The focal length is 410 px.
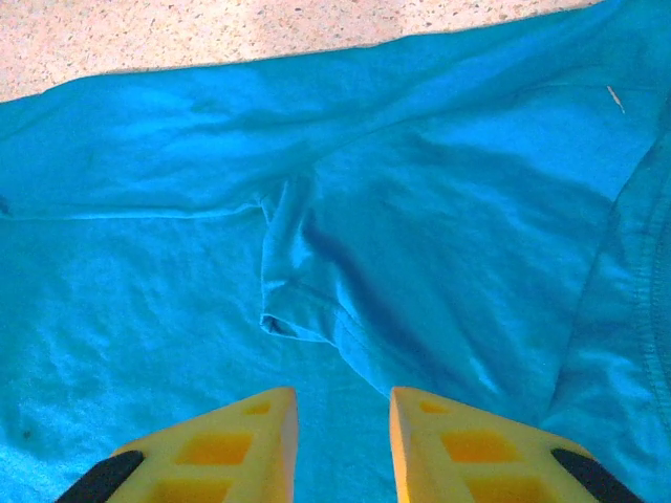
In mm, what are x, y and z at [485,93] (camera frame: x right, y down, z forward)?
(78, -85, 213)

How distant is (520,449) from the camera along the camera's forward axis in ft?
0.207

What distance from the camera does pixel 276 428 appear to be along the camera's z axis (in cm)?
7.1

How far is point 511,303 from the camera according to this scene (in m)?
0.199

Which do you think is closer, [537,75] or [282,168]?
[537,75]

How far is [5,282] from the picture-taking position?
31.6 centimetres

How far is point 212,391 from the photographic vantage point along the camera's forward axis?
0.802 ft

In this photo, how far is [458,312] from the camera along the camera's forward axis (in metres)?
0.206

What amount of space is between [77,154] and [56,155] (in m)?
0.022

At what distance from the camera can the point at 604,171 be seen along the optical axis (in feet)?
0.625

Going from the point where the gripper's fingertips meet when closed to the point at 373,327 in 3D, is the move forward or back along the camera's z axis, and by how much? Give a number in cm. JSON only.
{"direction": "forward", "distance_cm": 12.2}

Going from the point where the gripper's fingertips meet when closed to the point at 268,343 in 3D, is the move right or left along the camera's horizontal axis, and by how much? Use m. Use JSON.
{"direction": "left", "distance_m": 0.041}

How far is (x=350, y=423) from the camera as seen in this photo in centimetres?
21.6

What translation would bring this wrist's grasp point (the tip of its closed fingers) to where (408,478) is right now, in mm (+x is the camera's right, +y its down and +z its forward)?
(11, 5, -21)

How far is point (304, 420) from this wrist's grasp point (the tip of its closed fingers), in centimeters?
14.4

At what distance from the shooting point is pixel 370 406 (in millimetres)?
214

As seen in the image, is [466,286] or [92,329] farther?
[92,329]

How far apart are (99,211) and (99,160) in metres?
0.039

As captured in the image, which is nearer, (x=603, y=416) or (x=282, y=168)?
(x=603, y=416)

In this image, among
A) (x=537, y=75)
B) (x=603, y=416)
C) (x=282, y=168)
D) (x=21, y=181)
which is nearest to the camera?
(x=603, y=416)

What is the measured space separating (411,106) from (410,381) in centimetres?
14.8

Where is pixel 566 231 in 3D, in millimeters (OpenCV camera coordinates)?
(111, -12, 196)

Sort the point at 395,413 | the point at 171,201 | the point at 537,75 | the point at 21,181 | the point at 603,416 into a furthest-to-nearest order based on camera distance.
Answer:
the point at 21,181
the point at 171,201
the point at 537,75
the point at 603,416
the point at 395,413

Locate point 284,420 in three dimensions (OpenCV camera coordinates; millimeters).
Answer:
(-10, 30, 76)

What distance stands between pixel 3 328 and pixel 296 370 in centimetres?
24.4

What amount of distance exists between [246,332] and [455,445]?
0.188 metres

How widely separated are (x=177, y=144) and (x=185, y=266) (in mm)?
85
